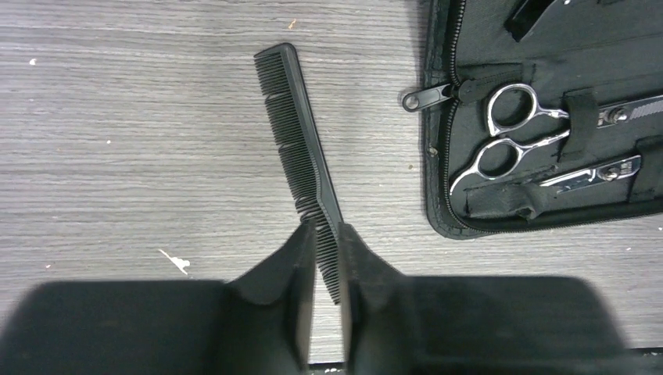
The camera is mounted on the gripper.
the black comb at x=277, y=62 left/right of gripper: Left.
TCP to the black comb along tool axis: 7 cm.
